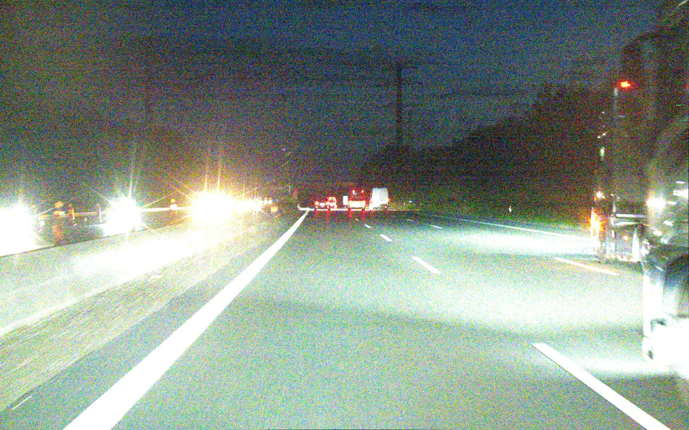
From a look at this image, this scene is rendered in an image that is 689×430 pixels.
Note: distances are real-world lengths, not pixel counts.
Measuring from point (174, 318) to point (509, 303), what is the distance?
16.4 feet

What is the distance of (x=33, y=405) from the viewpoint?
8.87 meters

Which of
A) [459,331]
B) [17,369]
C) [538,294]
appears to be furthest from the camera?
[538,294]

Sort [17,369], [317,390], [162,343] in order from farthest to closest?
[162,343]
[17,369]
[317,390]

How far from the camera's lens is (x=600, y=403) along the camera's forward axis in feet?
29.8

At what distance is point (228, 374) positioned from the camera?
33.5 feet

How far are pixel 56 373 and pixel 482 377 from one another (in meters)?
3.56

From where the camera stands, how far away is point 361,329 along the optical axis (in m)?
13.6

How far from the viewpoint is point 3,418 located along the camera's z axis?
8208 mm

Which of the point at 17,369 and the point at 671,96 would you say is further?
the point at 17,369

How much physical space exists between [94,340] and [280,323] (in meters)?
2.58

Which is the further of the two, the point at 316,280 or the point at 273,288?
the point at 316,280

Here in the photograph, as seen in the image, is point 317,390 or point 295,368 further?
point 295,368

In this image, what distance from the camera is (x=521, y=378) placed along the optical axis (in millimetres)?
10192

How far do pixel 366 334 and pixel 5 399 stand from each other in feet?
16.1

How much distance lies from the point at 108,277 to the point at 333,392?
10599 millimetres

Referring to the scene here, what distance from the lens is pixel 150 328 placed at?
1384 cm

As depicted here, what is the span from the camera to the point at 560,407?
8865 millimetres

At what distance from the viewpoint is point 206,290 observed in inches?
750

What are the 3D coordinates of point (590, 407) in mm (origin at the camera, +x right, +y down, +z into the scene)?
(1785, 1410, 8833)

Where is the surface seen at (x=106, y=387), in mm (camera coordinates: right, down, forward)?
(-1848, 1376, 9631)

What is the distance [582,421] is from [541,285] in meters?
12.4

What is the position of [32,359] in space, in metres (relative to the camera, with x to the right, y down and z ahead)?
(-2.81, 1.35, 11.15)
